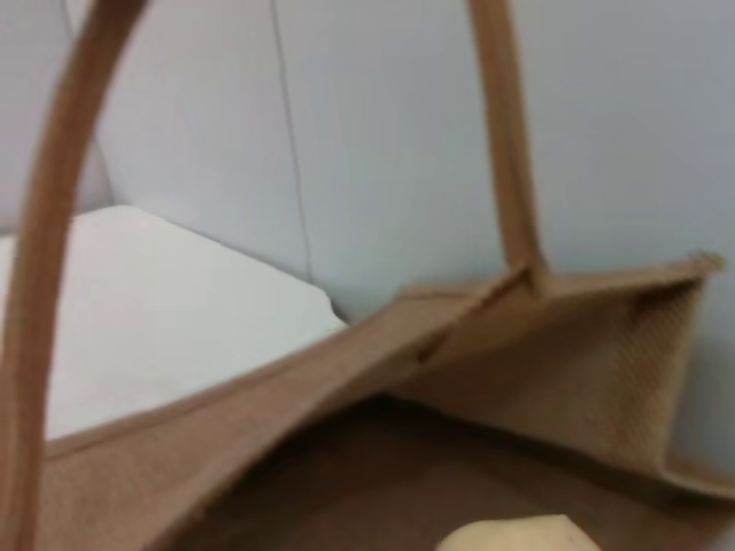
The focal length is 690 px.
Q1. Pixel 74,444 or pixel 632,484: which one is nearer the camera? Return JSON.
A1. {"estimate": "pixel 632,484"}

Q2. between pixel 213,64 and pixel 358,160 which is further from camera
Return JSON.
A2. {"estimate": "pixel 213,64"}

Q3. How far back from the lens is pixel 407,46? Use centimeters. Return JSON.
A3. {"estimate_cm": 40.5}

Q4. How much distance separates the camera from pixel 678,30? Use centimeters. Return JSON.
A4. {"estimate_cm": 28.9}

